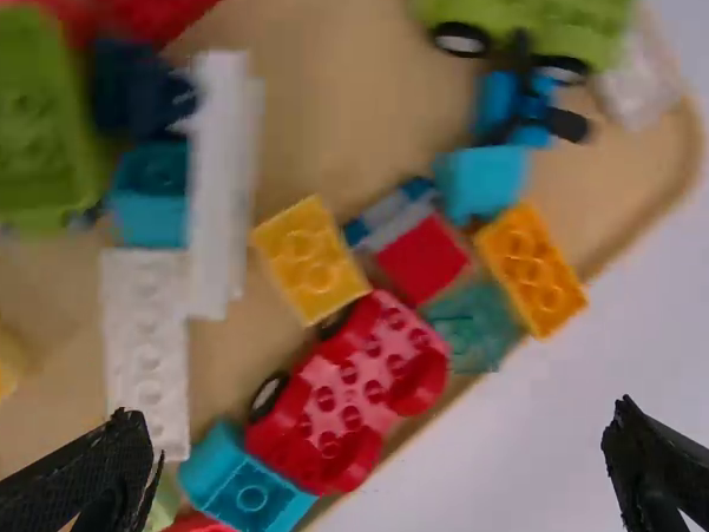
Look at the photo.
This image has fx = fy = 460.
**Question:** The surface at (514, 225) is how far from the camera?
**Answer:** Roughly 21.2 centimetres.

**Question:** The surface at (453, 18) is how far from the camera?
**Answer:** Roughly 18.8 centimetres.

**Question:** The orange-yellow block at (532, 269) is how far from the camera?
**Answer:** Roughly 21.7 centimetres.

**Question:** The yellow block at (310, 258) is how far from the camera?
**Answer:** Roughly 19.8 centimetres.

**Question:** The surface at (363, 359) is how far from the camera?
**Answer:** Roughly 20.9 centimetres.

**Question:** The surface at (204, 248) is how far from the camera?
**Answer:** Roughly 17.5 centimetres.

